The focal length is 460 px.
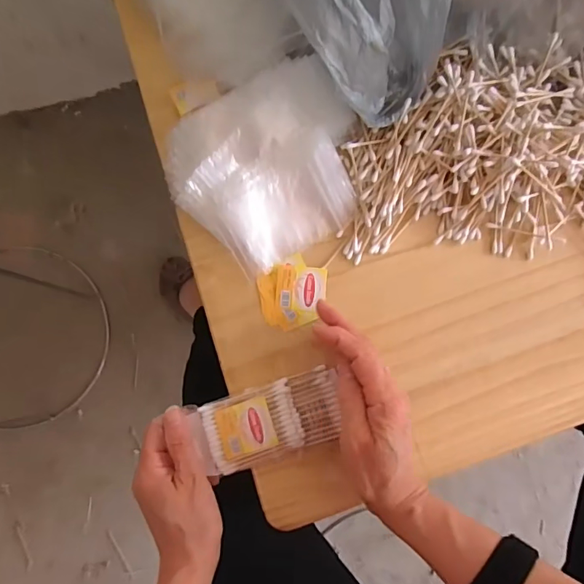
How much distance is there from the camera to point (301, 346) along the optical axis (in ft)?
1.317

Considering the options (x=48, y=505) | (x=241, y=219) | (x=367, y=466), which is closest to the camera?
(x=367, y=466)

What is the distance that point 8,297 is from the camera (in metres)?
0.833

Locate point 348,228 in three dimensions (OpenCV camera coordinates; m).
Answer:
(0.050, -0.056, 0.409)

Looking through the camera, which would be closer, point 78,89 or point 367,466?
point 367,466

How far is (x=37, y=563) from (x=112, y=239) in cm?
58.4

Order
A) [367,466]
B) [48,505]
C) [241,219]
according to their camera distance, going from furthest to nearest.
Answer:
[48,505] → [241,219] → [367,466]

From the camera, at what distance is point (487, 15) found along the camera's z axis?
0.420m

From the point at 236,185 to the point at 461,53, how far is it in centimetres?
24.4

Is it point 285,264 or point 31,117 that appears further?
point 31,117

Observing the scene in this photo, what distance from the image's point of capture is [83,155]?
0.887 metres

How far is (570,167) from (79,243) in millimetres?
798

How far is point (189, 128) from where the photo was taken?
0.387m

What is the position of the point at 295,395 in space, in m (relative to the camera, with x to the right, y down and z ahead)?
(0.003, 0.086, 0.382)

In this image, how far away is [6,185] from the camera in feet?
2.857

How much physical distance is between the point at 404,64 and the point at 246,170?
160 millimetres

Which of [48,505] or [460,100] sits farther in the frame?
[48,505]

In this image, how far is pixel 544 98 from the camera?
0.407 metres

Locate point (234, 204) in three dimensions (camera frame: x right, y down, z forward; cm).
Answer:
(-4.7, -7.2, 37.8)

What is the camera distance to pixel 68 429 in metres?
0.838

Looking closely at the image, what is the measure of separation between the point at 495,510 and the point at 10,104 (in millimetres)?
1184

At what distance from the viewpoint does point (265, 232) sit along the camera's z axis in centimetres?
39.3

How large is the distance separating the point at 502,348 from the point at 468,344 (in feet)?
0.098
